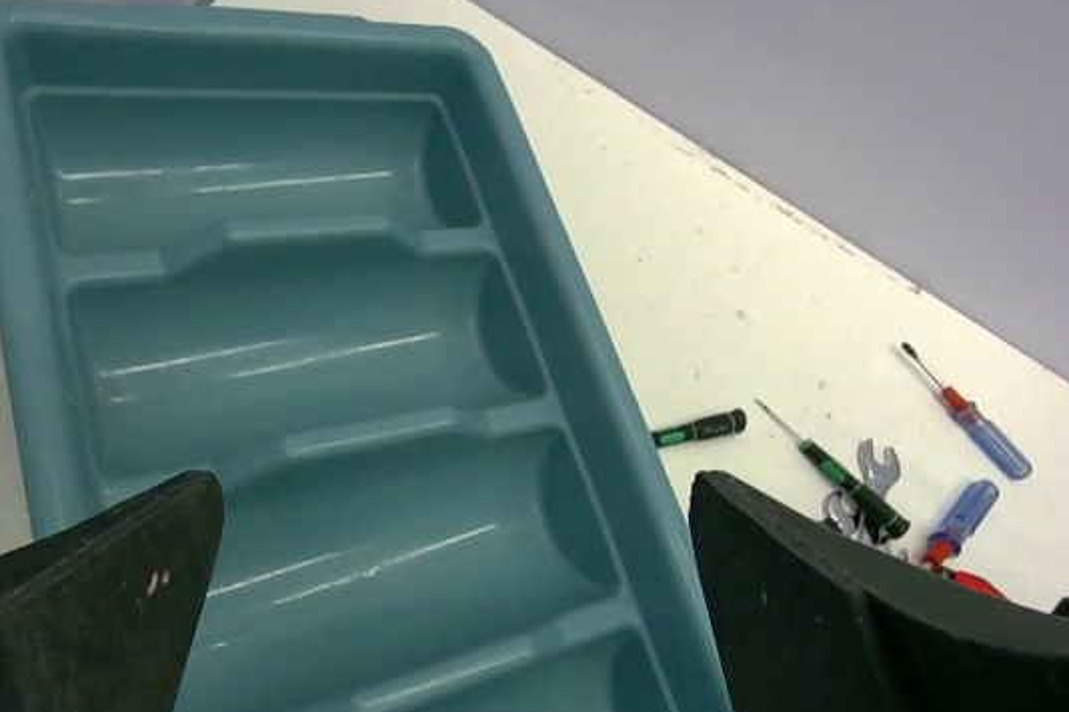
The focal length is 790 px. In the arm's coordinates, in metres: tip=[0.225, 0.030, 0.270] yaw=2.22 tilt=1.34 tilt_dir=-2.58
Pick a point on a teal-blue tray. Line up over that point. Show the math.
Teal-blue tray: pixel (285, 265)
Where the gripper would land: (261, 658)
Error right in the image ≈ -0.017 m (as if seen from straight overhead; perspective puts the point's pixel right of the landing spot)
Error up in the image ≈ 0.198 m
Image right, in the arm's axes = (cos(yaw), sin(yaw)) = (cos(2.22), sin(2.22)) = (-0.605, 0.797)
Image up, in the arm's axes = (-sin(yaw), cos(yaw)) = (-0.797, -0.605)
Move = error right × image right + error up × image up = -0.017 × (-0.605, 0.797) + 0.198 × (-0.797, -0.605) = (-0.148, -0.133) m
New position = tip + move = (0.225, 0.030) + (-0.148, -0.133) = (0.077, -0.103) m
Length of the move = √((-0.148)² + (-0.133)²) = 0.199 m
Lined up to begin with (within 0.02 m)? 0.199 ≥ 0.02, so no
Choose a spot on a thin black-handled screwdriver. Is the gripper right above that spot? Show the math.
Thin black-handled screwdriver: pixel (721, 425)
Where the gripper would land: (261, 658)
Error right in the image ≈ 0.300 m
Error up in the image ≈ 0.175 m
Image right, in the arm's axes = (cos(yaw), sin(yaw)) = (cos(2.22), sin(2.22)) = (-0.605, 0.797)
Image up, in the arm's axes = (-sin(yaw), cos(yaw)) = (-0.797, -0.605)
Move = error right × image right + error up × image up = 0.300 × (-0.605, 0.797) + 0.175 × (-0.797, -0.605) = (-0.321, 0.133) m
New position = tip + move = (0.225, 0.030) + (-0.321, 0.133) = (-0.096, 0.163) m
Length of the move = √((-0.321)² + 0.133²) = 0.347 m
Lined up (within 0.02 m)? 0.347 ≥ 0.02, so no
